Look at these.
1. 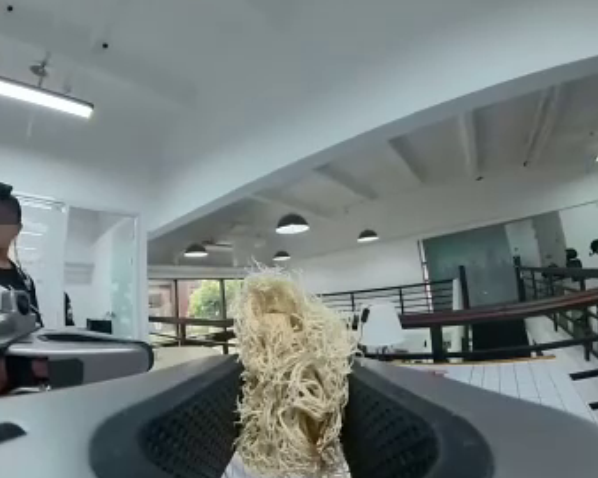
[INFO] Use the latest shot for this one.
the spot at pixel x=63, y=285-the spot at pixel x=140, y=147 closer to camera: The spot at pixel x=63, y=285
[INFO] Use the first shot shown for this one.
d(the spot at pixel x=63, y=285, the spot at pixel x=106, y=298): 1.40 metres
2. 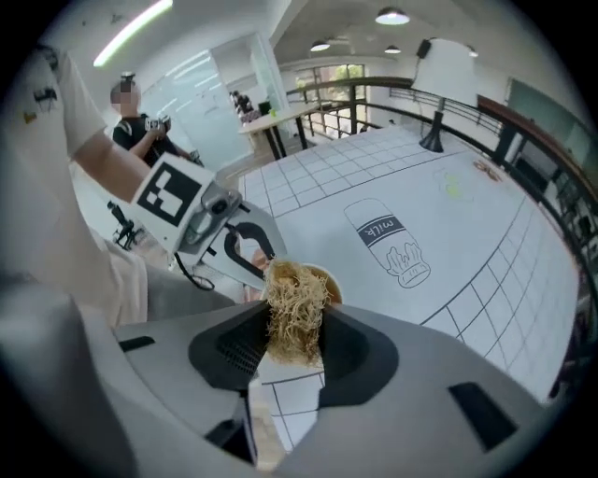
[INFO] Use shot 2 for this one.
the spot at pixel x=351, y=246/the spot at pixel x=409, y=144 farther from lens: The spot at pixel x=409, y=144
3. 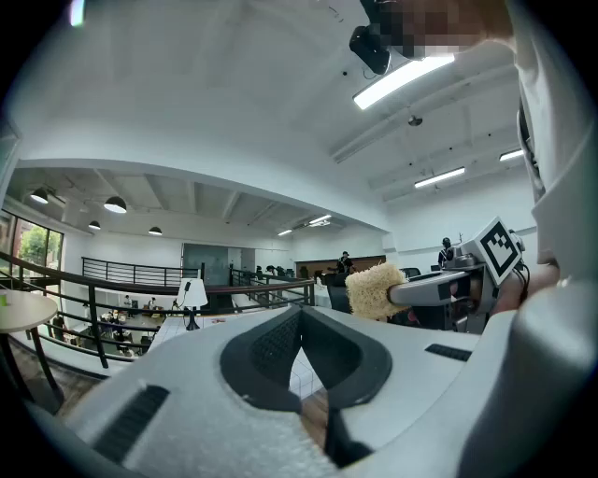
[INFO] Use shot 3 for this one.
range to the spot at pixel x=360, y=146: 2.38 metres
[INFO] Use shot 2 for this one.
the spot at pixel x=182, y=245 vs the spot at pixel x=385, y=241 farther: The spot at pixel x=385, y=241
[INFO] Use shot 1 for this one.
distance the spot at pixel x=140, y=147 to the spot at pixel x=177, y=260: 3.51 metres
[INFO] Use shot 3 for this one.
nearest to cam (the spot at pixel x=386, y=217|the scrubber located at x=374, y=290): The scrubber located at x=374, y=290
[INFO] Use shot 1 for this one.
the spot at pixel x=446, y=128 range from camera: 4.21 metres
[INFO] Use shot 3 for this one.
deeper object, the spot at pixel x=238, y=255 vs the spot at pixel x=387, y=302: The spot at pixel x=238, y=255
